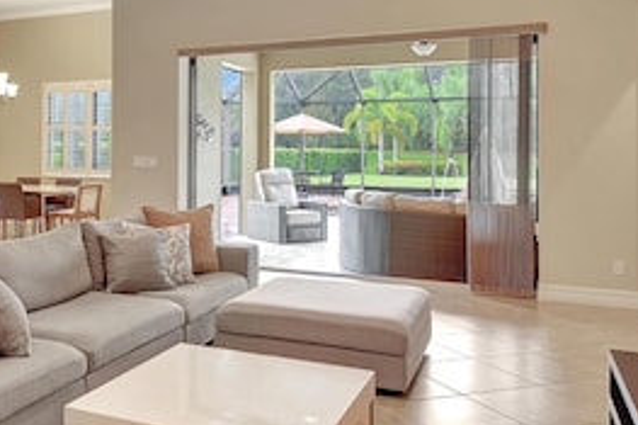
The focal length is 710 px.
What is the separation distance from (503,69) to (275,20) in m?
2.10

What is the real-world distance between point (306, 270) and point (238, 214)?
2838 mm

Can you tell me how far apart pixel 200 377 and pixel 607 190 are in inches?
171

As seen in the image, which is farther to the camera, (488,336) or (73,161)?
(73,161)

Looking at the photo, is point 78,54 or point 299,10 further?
point 78,54

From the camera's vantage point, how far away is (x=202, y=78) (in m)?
8.03

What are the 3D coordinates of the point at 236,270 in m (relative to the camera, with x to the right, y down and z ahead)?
(-0.61, 0.41, 5.15)

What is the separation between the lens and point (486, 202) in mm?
6739

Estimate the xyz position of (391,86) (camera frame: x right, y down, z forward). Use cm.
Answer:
(124, -234, 1340)

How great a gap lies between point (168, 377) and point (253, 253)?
2345 millimetres

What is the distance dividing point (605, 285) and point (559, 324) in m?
0.85

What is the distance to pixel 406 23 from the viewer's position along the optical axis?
6.51 meters

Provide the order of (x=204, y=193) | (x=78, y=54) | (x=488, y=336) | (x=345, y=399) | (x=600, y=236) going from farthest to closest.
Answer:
1. (x=78, y=54)
2. (x=204, y=193)
3. (x=600, y=236)
4. (x=488, y=336)
5. (x=345, y=399)

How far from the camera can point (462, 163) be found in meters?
13.2

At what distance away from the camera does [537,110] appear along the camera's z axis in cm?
648

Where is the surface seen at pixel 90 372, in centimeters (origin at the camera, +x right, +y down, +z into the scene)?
(-107, 74, 327)

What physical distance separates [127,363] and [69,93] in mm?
7868

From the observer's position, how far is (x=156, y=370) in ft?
10.0

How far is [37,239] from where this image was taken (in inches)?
152

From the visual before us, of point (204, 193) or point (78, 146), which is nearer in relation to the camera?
point (204, 193)

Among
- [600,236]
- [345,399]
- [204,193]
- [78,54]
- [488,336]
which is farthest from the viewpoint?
[78,54]

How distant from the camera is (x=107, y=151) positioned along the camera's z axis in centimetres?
1048

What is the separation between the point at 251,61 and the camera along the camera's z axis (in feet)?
37.7
